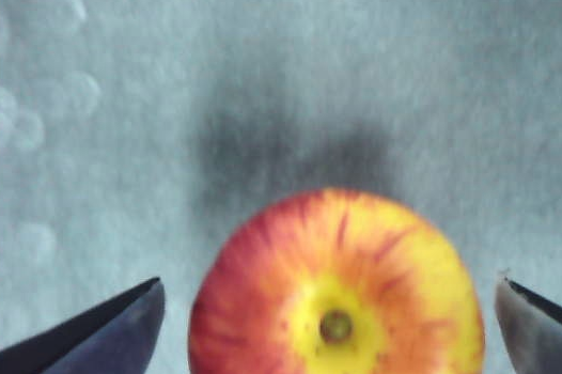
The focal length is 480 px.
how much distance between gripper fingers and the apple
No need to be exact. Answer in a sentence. That's about 1 inch.
